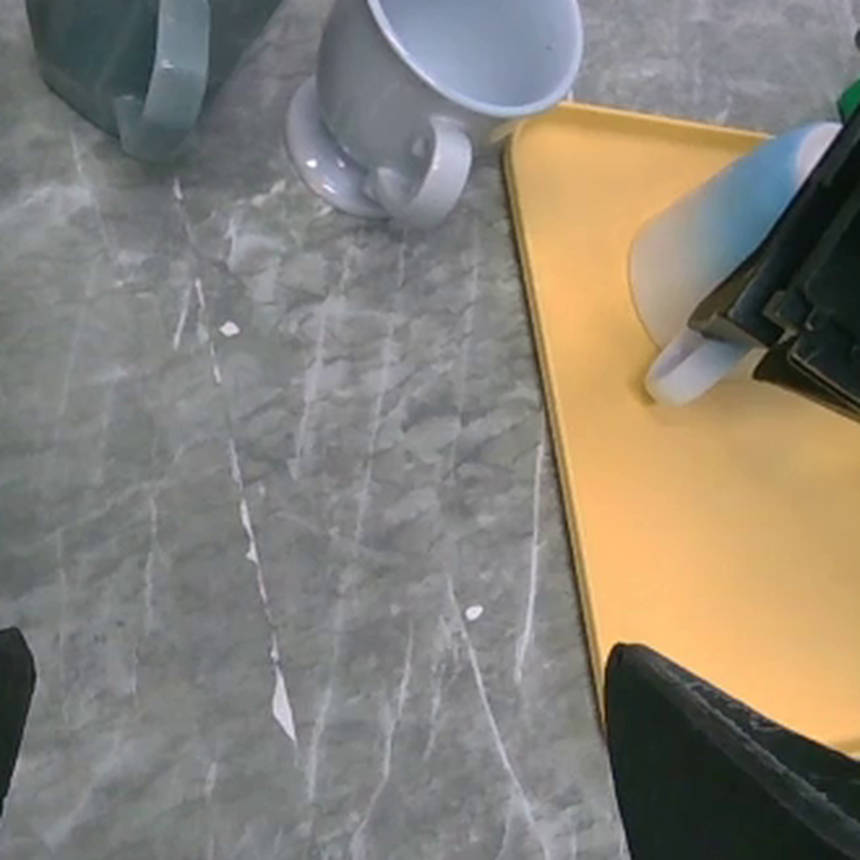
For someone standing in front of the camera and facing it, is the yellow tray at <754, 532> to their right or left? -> left
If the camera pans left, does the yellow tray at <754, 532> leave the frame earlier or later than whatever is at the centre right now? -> earlier
